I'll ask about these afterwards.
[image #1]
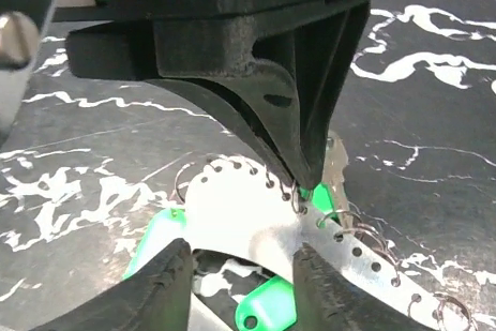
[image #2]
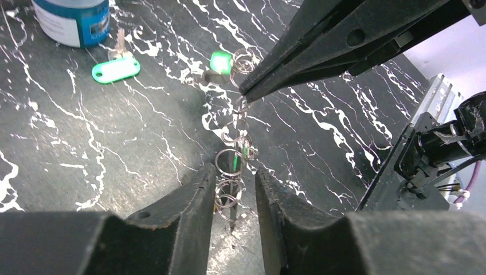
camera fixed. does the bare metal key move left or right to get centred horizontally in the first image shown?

left

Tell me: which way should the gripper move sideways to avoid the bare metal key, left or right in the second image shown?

right

